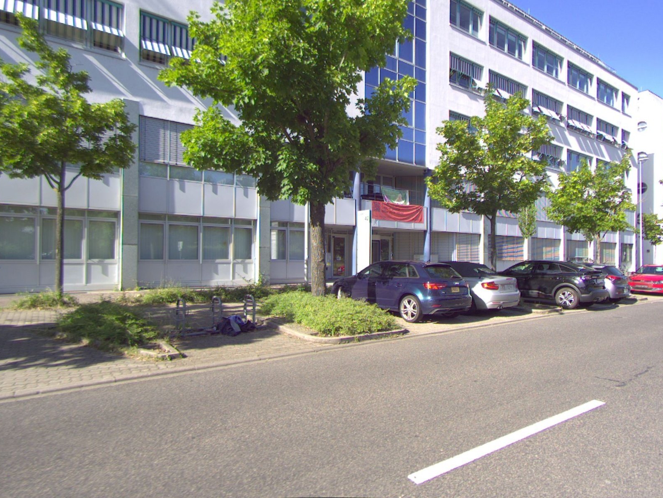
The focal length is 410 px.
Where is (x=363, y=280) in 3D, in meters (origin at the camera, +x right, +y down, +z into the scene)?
(0.87, 0.83, 11.12)

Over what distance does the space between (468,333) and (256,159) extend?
5494mm

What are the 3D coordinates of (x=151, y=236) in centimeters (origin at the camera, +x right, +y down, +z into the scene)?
(-705, -47, 1600)

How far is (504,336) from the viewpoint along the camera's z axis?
785 centimetres

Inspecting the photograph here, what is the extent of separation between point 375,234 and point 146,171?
43.8ft

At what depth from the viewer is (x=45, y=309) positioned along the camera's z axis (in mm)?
9583

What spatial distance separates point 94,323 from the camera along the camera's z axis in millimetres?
6836

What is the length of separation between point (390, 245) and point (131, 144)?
17504 millimetres

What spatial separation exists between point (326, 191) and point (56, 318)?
5.78 meters

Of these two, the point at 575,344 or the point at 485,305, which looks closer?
the point at 575,344

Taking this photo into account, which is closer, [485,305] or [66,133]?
[66,133]

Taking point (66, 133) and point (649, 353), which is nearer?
point (649, 353)

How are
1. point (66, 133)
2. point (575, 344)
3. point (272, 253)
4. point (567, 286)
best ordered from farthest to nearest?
point (272, 253) > point (567, 286) > point (66, 133) > point (575, 344)

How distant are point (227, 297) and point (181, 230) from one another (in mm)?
5260

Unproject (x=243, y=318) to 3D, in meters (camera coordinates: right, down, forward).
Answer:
(-1.80, 1.37, 8.40)

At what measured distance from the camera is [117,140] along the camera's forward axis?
1198 cm

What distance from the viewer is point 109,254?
15.1 meters

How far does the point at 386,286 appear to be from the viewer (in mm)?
10302

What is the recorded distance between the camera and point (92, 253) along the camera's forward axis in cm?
1481

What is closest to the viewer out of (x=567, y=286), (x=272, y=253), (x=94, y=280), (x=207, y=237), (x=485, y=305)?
(x=485, y=305)

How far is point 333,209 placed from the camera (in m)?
20.4

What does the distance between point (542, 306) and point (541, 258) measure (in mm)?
23006

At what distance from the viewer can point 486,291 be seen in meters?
10.8
